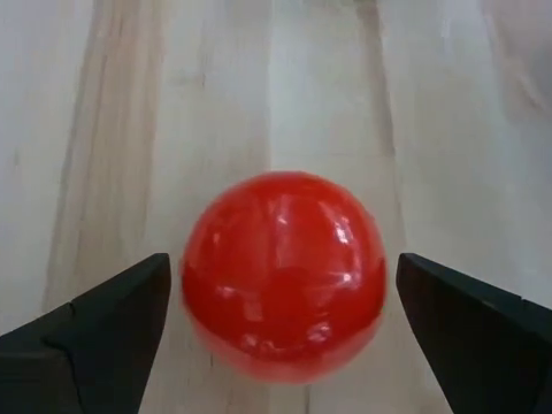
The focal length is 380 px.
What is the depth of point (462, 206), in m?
0.133
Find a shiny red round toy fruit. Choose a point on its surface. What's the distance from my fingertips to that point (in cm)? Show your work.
Where the fingertips would meet: at (296, 269), depth ≈ 10.9 cm
Shiny red round toy fruit: at (285, 266), depth ≈ 8.6 cm
Forward = object depth − fingertip depth = 8.6 − 10.9 = -2.3 cm
Right of the fingertips ≈ -0.5 cm
Down from the fingertips ≈ -0.5 cm
Distance = √(forward² + right² + down²) = √((-2.3)² + (-0.5)² + (-0.5)²) = 2.4 cm
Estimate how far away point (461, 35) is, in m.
0.157
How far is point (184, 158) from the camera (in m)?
0.144
